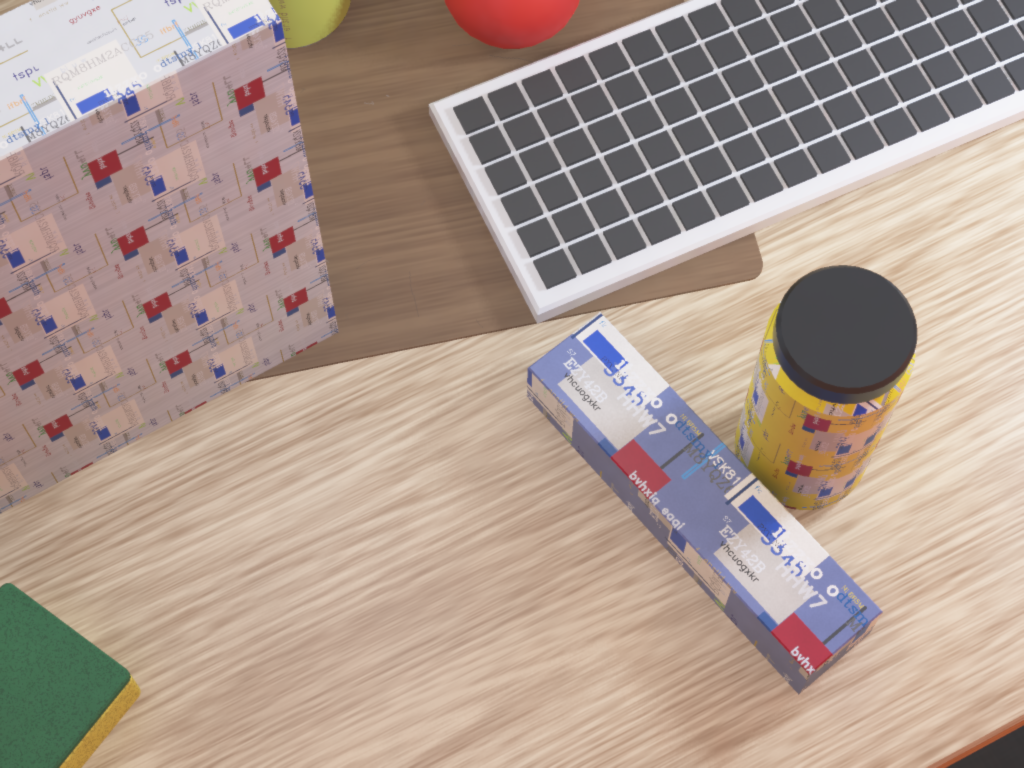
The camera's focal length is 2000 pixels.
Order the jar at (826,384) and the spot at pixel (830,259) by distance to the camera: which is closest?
the jar at (826,384)
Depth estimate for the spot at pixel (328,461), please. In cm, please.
95.7 cm
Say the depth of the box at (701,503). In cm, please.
91.1 cm
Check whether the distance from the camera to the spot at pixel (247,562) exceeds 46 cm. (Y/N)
Y
